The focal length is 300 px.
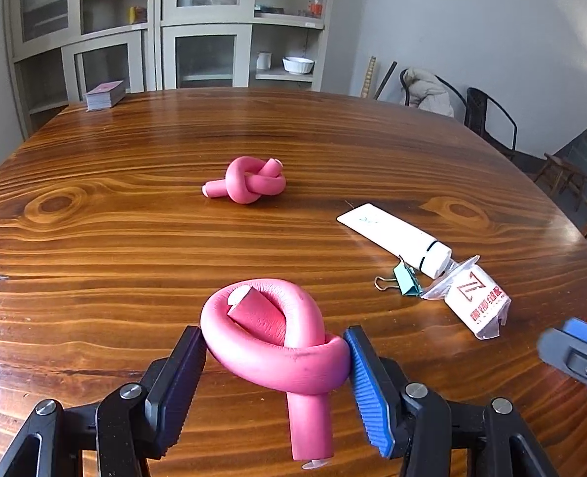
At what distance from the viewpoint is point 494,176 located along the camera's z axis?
0.416 metres

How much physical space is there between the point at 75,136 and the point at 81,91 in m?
1.143

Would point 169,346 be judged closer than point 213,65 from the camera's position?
Yes

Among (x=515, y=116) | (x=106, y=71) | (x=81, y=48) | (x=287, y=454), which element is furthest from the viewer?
(x=515, y=116)

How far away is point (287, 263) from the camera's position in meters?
0.211

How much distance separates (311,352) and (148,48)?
1461 millimetres

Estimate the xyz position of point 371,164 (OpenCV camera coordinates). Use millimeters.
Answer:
(95, -90, 354)

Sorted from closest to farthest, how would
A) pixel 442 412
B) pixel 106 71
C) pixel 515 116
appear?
pixel 442 412 → pixel 106 71 → pixel 515 116

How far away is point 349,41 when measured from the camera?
1.478m

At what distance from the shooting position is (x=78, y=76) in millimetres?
1014

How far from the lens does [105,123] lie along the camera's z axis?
0.389 metres

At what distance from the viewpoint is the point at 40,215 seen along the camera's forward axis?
214mm

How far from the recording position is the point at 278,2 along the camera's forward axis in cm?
122.0

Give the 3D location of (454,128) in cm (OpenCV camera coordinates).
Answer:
(36.5, -25.0, 58.4)

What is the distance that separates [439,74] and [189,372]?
7.518 feet

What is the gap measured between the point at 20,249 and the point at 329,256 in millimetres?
260

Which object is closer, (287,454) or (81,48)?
(287,454)

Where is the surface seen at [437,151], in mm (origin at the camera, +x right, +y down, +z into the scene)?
(234, -141, 437)

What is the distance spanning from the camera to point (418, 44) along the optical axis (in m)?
1.553

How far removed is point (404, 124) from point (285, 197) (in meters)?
0.372

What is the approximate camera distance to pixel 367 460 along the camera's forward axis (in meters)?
0.117

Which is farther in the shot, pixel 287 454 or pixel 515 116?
pixel 515 116

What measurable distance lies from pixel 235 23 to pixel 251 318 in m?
1.417
